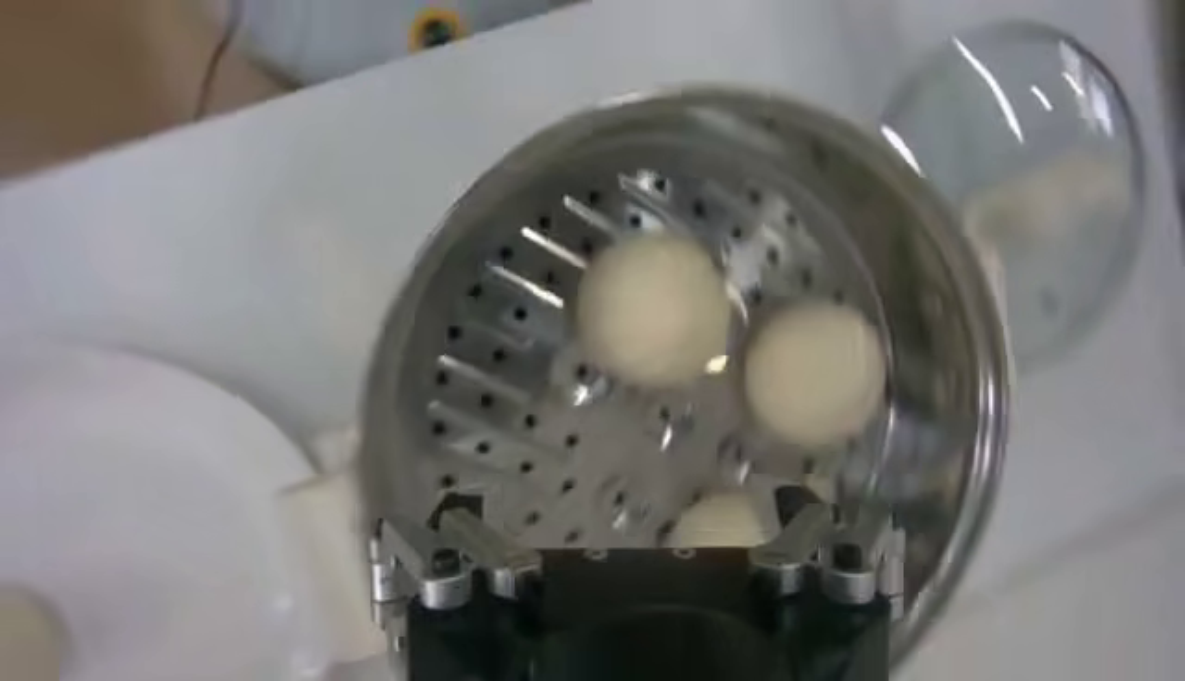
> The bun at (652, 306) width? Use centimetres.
8 centimeters
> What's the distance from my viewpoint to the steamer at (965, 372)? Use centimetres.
31 centimeters
